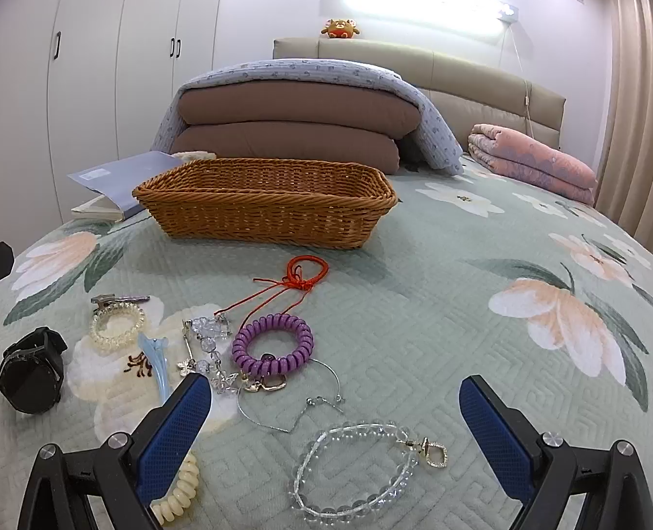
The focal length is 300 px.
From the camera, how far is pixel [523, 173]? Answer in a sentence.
The depth is 1062 millimeters.

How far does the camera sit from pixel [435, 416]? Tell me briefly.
147 millimeters, roughly.

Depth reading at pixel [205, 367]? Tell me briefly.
About 168 millimeters from the camera.

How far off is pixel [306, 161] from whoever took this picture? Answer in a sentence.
I'd estimate 418 millimeters.

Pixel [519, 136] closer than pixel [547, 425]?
no

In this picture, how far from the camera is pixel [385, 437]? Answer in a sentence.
That's 136 millimeters.

